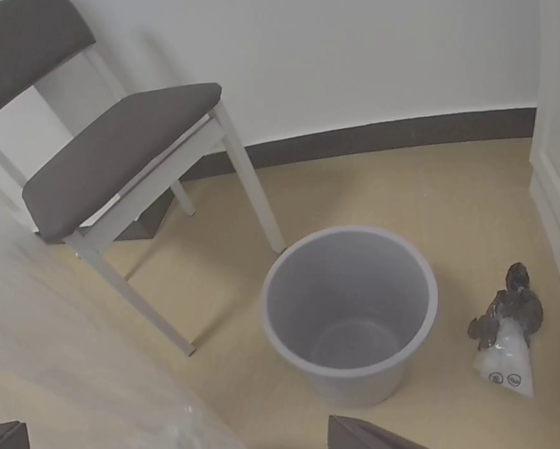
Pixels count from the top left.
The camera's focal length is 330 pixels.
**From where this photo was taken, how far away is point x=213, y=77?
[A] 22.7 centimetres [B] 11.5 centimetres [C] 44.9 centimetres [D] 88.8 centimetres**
D

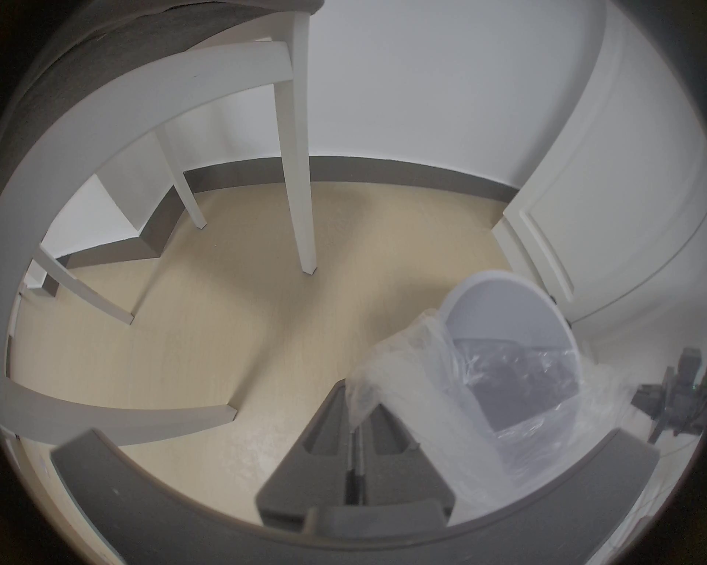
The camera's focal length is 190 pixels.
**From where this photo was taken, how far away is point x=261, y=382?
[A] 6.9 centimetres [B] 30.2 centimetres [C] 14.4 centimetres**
B

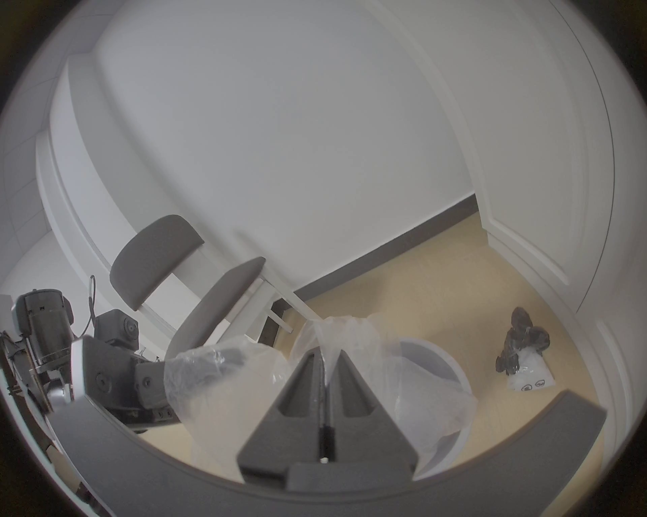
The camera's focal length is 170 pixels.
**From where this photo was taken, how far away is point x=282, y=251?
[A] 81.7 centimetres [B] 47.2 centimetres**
A

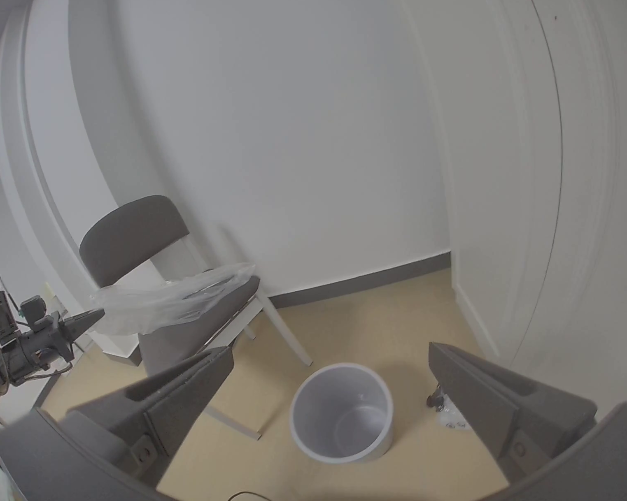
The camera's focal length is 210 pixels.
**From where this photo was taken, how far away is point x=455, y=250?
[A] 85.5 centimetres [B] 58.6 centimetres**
B

